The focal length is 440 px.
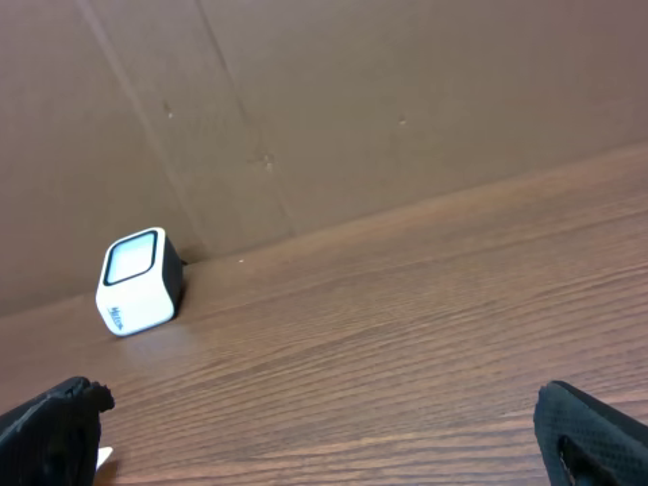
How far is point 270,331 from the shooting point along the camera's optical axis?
1.514 ft

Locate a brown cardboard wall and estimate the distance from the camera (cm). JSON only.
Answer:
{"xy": [307, 108], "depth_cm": 57.8}

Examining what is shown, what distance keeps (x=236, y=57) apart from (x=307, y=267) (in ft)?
0.925

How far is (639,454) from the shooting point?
0.064 metres

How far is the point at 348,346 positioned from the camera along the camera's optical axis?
398 millimetres

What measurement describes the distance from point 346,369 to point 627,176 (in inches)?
15.53

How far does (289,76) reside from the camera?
560 mm

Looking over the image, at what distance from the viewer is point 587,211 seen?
0.460 meters

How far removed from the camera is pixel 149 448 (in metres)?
0.368

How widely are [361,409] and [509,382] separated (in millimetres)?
109

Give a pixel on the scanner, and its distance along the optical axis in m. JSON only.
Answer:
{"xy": [141, 282], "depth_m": 0.541}

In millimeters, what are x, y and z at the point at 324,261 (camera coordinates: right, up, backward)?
(1, -23, -562)

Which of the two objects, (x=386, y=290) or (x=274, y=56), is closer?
(x=386, y=290)

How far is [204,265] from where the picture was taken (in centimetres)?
68.2

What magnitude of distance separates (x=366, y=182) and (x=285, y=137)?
0.425ft

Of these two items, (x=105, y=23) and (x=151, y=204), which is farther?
(x=151, y=204)

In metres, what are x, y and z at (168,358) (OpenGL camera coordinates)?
(-0.171, -0.127, -0.482)

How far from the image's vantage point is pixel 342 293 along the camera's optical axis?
1.573ft

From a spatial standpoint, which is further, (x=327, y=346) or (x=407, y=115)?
(x=407, y=115)
